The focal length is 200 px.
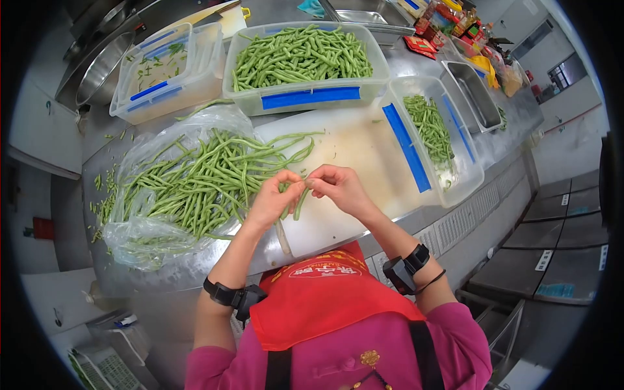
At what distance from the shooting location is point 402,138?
455 millimetres

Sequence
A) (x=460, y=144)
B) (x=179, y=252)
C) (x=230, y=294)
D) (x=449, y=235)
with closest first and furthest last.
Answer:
(x=230, y=294) → (x=179, y=252) → (x=460, y=144) → (x=449, y=235)

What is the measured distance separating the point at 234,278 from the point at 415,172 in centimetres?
45.5

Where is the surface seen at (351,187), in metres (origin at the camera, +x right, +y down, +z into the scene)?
(0.065, 0.005, 0.314)

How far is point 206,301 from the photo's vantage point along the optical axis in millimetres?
264

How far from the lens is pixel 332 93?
17.43 inches

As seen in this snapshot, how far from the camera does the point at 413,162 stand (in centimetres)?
44.5

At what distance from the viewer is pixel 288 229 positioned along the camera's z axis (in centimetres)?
46.7

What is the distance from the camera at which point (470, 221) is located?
1.426m

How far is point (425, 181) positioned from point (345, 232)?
0.775 ft

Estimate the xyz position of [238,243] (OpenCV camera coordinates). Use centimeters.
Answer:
(-11.7, 9.7, 29.8)

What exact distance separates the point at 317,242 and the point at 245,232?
21.5 cm

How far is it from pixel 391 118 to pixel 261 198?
1.207 feet

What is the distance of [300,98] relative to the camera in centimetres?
44.1

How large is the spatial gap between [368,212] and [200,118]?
44.0 cm

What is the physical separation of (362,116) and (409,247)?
38.1 centimetres

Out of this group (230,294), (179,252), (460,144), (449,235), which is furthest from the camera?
(449,235)

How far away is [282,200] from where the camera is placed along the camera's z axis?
0.316 metres

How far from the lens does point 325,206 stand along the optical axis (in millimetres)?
470

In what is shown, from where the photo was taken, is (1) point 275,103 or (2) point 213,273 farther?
(1) point 275,103

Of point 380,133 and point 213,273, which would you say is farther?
point 380,133

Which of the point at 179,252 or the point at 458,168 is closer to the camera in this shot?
the point at 179,252

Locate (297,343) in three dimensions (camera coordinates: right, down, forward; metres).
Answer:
(-0.014, 0.179, 0.170)
